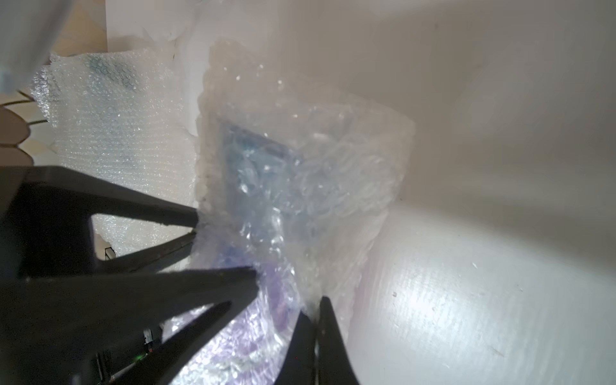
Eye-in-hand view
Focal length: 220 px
(1) Where along the depth axis is point x=127, y=68, counting from the camera? I need it in inches. Round it. Just the number.
Solution: 13
(2) How much farther into the scene does point x=378, y=36 lie than point x=506, y=162? I need it in inches. Round it. Just the number.
Solution: 1
(3) How far does the camera sit from point x=459, y=301? I need it in inches. Round it. Just the number.
Solution: 5
(4) Depth comparison between point x=510, y=279 and point x=312, y=25: which is farther?
Solution: point x=312, y=25
(5) At what distance from the camera does point x=280, y=32 appear? I need it in inches. Round it. Just the number.
Solution: 7
